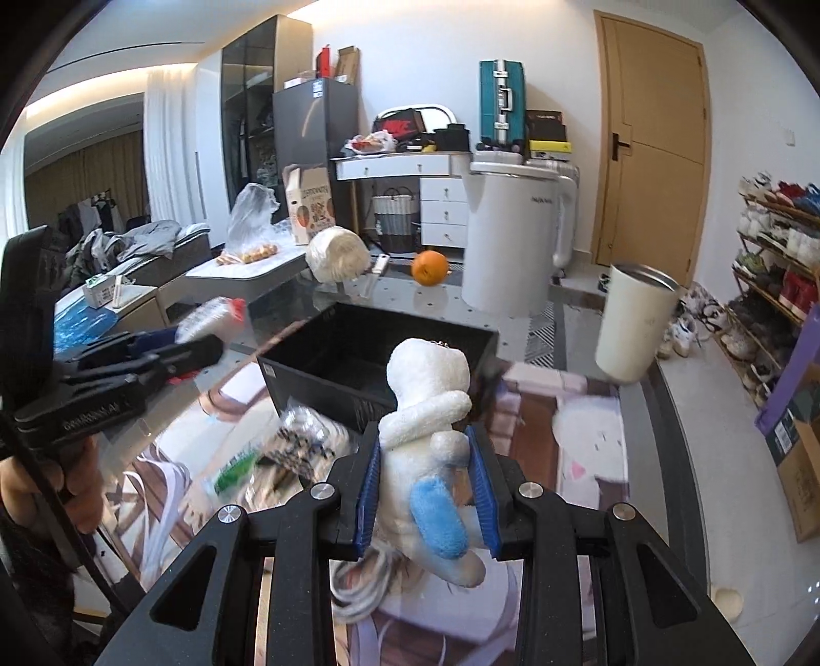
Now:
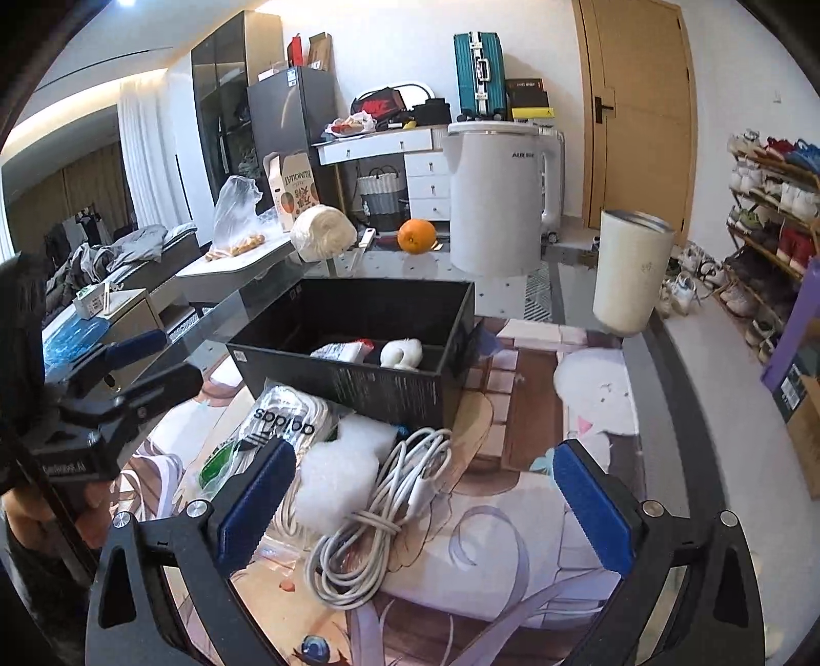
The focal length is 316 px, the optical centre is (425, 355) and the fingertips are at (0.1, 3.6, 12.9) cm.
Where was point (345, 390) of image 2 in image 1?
[366, 421]
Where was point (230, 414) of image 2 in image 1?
[241, 430]
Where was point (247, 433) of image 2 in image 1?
[270, 449]
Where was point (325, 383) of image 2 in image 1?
[347, 412]
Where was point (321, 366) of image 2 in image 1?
[345, 395]
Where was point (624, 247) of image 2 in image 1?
[630, 302]
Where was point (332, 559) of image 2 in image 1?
[336, 578]
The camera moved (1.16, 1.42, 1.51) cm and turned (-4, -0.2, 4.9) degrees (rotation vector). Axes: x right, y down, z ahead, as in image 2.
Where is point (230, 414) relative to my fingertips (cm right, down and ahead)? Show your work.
In image 1: (241, 430)
Lens distortion: too large to triangulate
Estimated depth ≈ 25.5 cm
Right of the camera ≈ -18.6 cm
Down from the camera ≈ 5.7 cm
From the fingertips = (right, down, depth) − fingertips = (-18.6, 5.7, 25.5) − (0.1, 3.6, 12.9) = (-18.7, 2.1, 12.6) cm
Would closing now pinch that exact spot? no
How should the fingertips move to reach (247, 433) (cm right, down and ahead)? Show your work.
In image 1: (270, 449)
Lens distortion: too large to triangulate
Estimated depth ≈ 17.2 cm
Right of the camera ≈ -11.2 cm
Down from the camera ≈ 5.0 cm
From the fingertips = (right, down, depth) − fingertips = (-11.2, 5.0, 17.2) − (0.1, 3.6, 12.9) = (-11.3, 1.4, 4.3) cm
Would closing now pinch that exact spot? no
